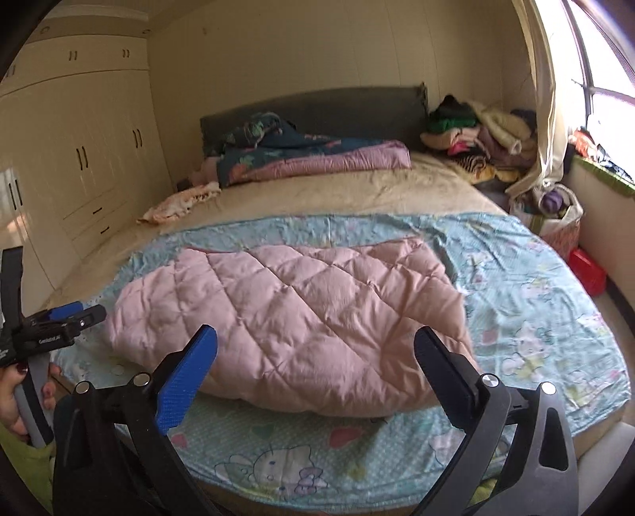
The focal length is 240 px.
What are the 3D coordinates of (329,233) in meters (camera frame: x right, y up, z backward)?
(0.036, 0.075, -0.666)

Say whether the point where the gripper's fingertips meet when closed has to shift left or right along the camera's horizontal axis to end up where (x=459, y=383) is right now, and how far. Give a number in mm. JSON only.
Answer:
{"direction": "right", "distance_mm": 50}

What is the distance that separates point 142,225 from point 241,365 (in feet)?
4.175

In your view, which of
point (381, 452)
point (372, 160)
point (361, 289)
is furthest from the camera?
point (372, 160)

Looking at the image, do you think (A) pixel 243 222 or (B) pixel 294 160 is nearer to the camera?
(A) pixel 243 222

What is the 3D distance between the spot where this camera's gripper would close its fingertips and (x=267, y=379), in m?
0.136

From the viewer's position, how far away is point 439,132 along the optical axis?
146.5 centimetres

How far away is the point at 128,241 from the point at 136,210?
60.78 inches

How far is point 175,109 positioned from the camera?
6.643 ft

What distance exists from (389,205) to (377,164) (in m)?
0.583

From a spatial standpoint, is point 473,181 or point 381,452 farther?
point 473,181

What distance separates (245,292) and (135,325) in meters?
0.203

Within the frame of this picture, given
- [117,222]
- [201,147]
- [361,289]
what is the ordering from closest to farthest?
[361,289], [117,222], [201,147]

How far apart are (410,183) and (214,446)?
1.113 metres

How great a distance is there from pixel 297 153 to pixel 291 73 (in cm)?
117.6

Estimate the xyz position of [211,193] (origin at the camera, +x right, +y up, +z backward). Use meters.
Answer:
(-0.622, 0.398, -1.317)

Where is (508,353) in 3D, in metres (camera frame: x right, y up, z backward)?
(0.279, -0.134, -0.252)

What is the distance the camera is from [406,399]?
18.5cm

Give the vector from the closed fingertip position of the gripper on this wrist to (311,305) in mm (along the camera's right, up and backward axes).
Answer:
(-6, -16, -153)

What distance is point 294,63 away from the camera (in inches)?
67.72

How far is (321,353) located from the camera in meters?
0.234

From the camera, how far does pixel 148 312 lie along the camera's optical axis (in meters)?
0.315

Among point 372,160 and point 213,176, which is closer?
point 372,160

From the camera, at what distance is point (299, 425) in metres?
0.241

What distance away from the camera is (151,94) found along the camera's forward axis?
1906 mm

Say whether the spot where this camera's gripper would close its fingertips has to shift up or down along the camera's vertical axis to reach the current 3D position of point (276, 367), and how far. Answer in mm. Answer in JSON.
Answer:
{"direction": "down", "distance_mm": 72}

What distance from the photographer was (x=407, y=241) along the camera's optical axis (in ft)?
1.263
